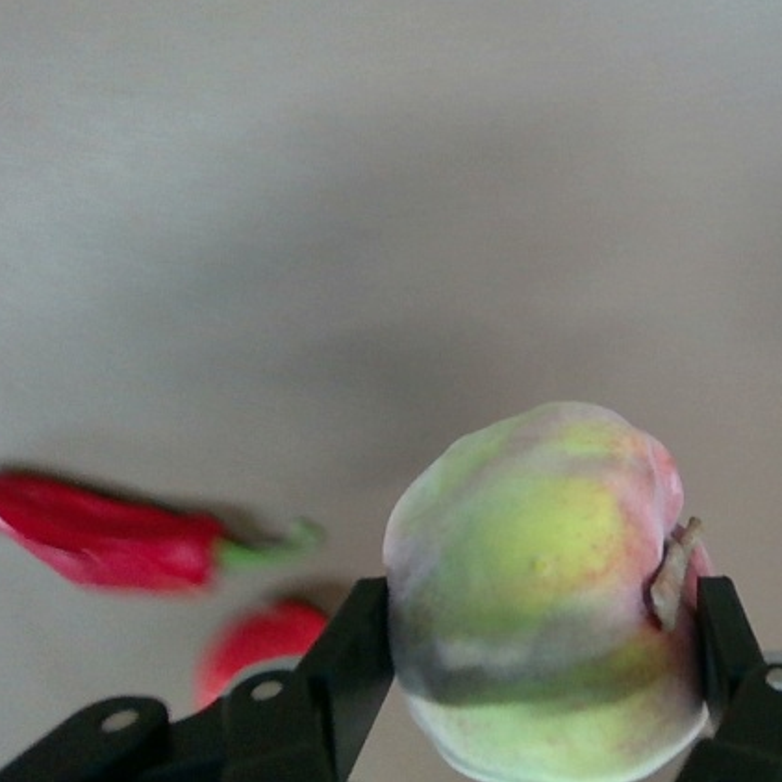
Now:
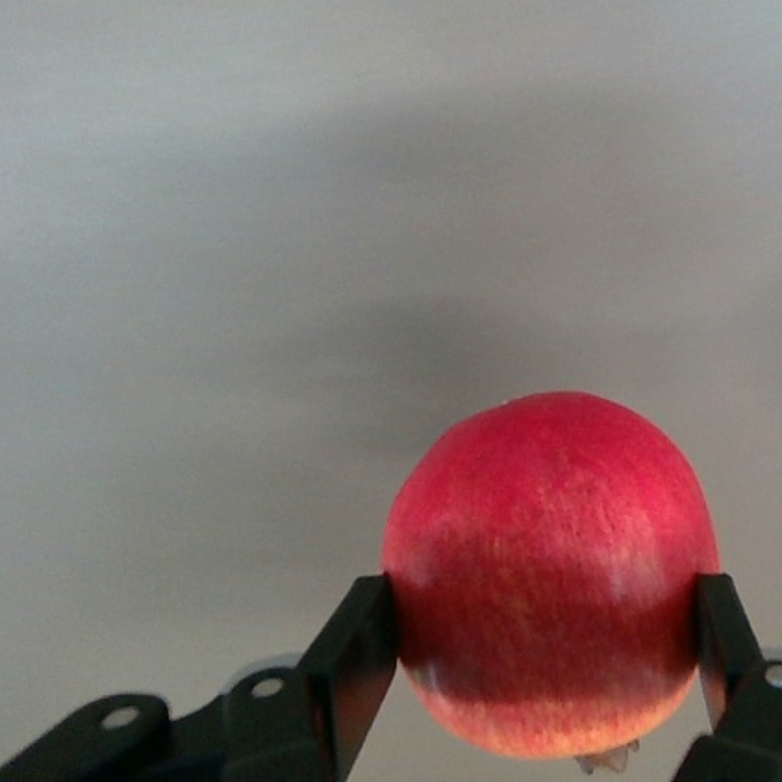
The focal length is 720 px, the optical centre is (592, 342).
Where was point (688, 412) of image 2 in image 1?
out of view
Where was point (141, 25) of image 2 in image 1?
[197, 66]
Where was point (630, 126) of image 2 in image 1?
[695, 70]
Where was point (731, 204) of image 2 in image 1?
out of view
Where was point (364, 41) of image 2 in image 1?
[421, 38]
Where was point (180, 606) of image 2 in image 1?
hidden
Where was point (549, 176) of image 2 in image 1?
[623, 135]
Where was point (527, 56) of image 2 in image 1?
[584, 20]
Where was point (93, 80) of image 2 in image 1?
[158, 131]
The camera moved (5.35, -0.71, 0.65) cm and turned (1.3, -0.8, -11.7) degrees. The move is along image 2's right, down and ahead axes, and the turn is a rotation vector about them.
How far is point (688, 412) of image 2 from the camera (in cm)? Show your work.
Same point in image 1: out of view, so can't triangulate
Estimated depth ≈ 34.0 cm
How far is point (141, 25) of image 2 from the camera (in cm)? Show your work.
Same point in image 1: (197, 66)
Lens distortion: small
With the camera's turn undone = (197, 66) rotated by (-1.3, 0.8, 11.7) degrees = (275, 14)
Parallax in x = 275 − 141 = 134 px
Pixels from centre = 275 − 592 = -317 px
Depth = (focal length × move right − pixels from centre × move ahead) ÷ parallax = (720 × 5.35 − (-317) × 0.65) ÷ 134 = (3852 − (-206.05)) ÷ 134 = 4058.05 ÷ 134 = 30.3 cm
